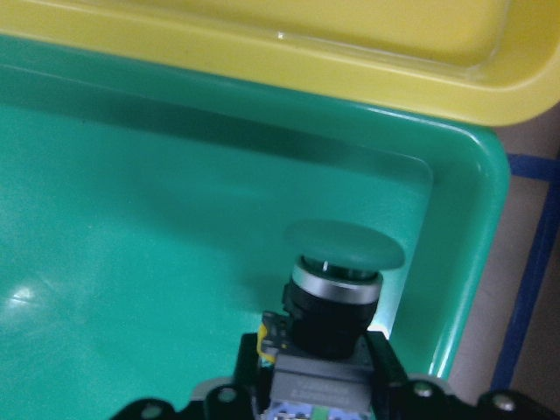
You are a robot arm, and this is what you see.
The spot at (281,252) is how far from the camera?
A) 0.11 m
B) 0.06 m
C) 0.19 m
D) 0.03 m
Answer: C
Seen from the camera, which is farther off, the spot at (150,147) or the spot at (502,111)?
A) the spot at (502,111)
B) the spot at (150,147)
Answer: B
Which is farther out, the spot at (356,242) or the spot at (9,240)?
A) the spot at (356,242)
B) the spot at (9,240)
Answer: B
